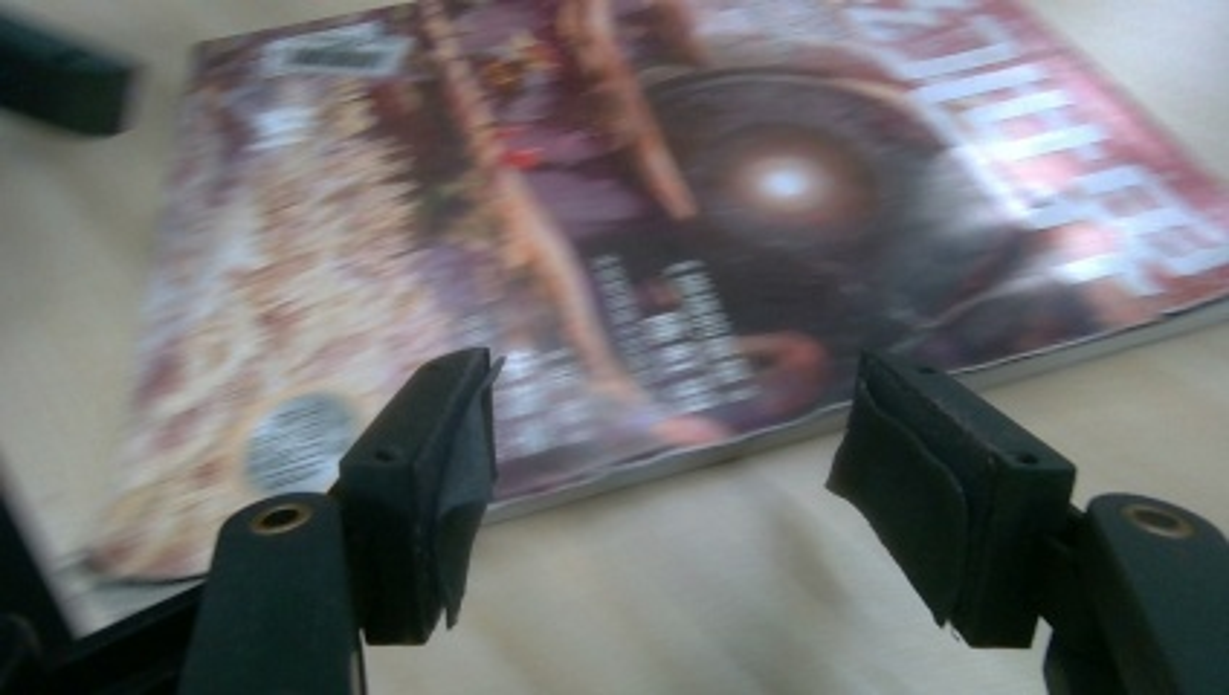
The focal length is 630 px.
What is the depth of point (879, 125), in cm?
17.5
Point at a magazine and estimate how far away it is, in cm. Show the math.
Location: (653, 215)
Opposite edges: (150, 317), (1152, 124)
Size in pixels = √((1152 - 150)² + (317 - 124)²) = 1020 px
True size ≈ 26.8 cm
Depth = focal length · true size / size in pixels = 630 · 26.8 / 1020 = 16.6 cm
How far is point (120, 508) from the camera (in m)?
0.126
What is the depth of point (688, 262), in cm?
15.1
